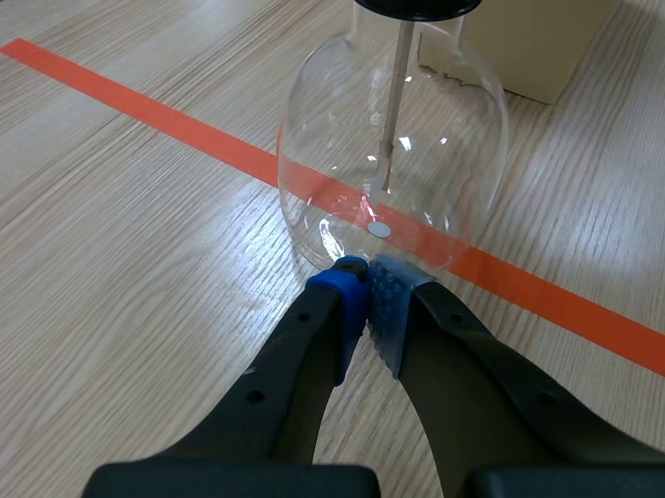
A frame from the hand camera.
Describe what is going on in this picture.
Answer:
A black gripper with blue tips reaches toward a rounded, see-through container with a thin stick inside it. The container stands on a light wooden surface crossed by an orange-red stripe. Part of a tan, box-like object is visible behind it.
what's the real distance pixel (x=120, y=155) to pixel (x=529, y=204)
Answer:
The vector from pixel (x=120, y=155) to pixel (x=529, y=204) has a length of 23.6 cm.
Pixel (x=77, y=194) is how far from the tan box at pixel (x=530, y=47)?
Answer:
The distance of the tan box at pixel (x=530, y=47) from pixel (x=77, y=194) is about 27.7 cm.
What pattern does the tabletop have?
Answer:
Fine, streaky wood grain
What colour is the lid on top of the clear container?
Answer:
The lid is black.
